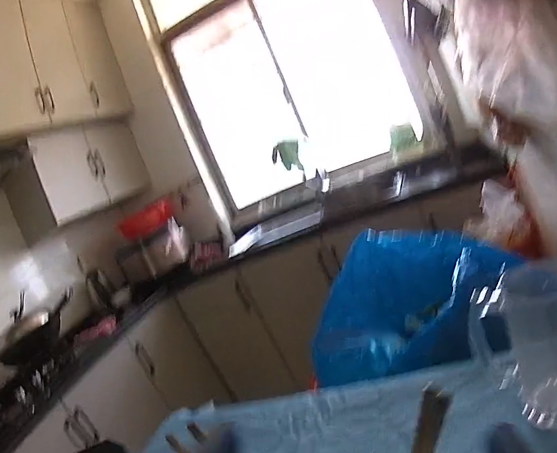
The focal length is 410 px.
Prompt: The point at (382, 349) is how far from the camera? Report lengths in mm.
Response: The depth is 710mm.

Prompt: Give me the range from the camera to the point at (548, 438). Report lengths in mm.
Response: I'd say 279mm.

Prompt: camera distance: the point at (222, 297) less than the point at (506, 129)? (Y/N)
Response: N

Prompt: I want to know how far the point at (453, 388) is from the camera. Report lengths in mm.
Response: Roughly 420mm from the viewpoint.

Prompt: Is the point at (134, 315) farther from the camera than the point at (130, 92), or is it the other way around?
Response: Farther: the point at (130, 92)

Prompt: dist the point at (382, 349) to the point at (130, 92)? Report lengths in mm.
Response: Around 2065mm, point to point.

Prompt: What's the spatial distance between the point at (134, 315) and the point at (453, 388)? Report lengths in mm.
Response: Somewhere around 1336mm.

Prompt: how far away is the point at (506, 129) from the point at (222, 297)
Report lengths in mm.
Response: approx 1241mm

